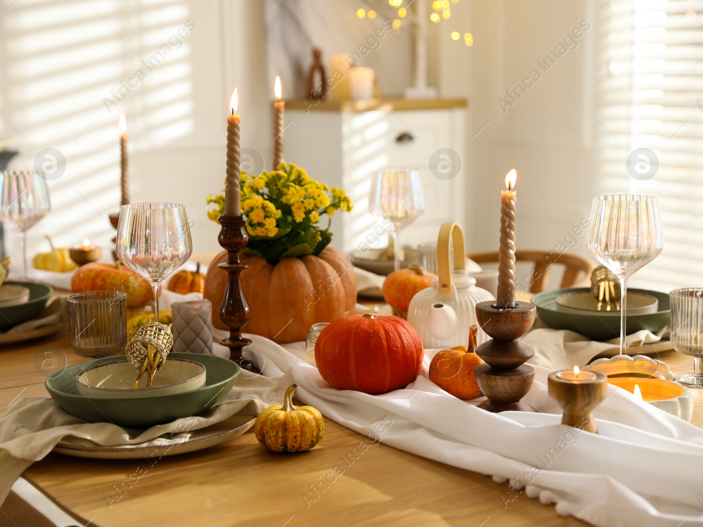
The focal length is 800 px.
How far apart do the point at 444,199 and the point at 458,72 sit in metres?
0.74

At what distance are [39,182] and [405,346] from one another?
1114mm

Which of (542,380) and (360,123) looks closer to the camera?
(542,380)

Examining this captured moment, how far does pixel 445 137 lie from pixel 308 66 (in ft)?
2.59

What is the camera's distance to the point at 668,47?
3361mm

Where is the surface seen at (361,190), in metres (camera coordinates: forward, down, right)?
(3.90, -0.35, 0.05)

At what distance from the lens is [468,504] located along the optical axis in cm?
88

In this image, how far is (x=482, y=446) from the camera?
3.20ft

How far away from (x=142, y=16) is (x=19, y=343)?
257 cm

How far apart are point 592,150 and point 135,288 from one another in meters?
2.70

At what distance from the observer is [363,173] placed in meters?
3.88

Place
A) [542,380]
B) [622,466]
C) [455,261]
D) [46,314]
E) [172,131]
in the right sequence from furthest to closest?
[172,131] > [46,314] > [455,261] > [542,380] > [622,466]

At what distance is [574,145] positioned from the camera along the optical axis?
3823 mm

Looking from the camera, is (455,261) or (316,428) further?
(455,261)

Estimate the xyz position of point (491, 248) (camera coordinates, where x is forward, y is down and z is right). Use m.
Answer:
(4.45, -0.09, 0.78)

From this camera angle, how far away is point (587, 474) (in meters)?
0.87

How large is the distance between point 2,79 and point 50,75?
208 mm

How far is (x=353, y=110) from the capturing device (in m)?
3.76

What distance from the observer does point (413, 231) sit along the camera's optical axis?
4154 mm

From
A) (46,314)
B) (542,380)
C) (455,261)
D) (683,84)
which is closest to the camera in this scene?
(542,380)

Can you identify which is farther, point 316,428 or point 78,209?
point 78,209

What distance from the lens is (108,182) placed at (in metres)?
3.80

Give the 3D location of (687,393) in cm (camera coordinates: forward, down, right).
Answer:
(106, 17, 44)
